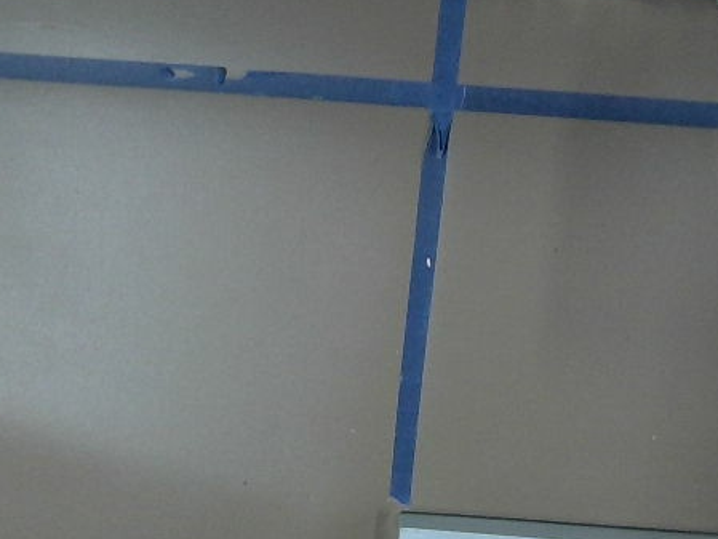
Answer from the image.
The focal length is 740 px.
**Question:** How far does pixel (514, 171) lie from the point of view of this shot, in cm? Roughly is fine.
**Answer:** 31 centimeters

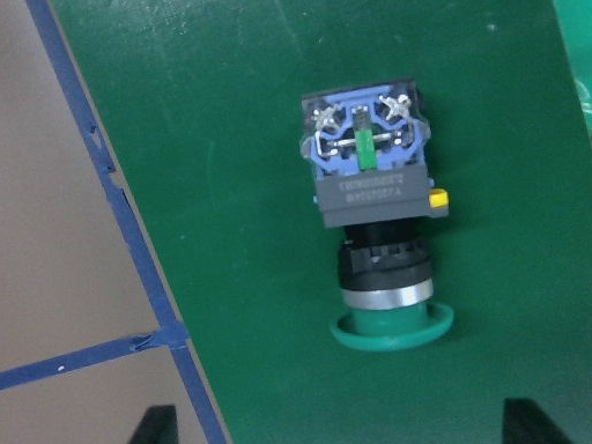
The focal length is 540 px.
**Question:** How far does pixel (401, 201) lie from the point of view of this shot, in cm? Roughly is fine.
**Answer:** 15 centimeters

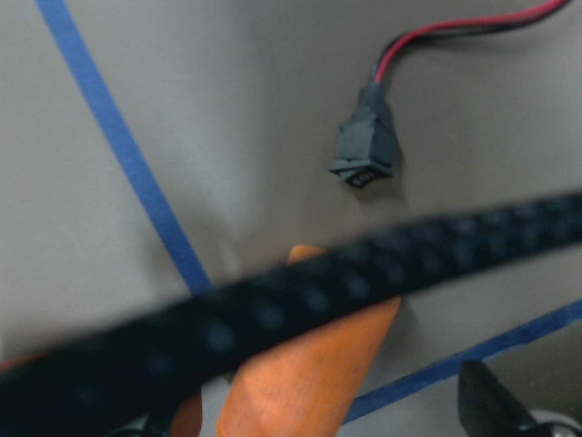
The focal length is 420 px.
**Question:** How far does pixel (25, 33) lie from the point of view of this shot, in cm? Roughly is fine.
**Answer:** 16 centimeters

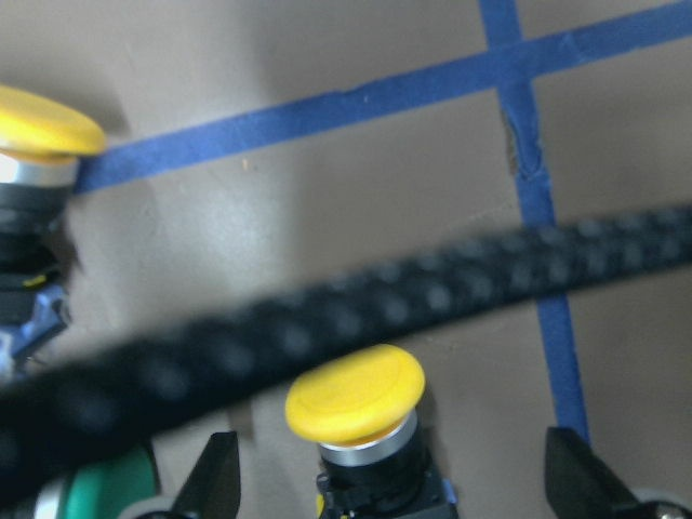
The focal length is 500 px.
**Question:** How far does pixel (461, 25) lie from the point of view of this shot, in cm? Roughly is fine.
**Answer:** 14 centimeters

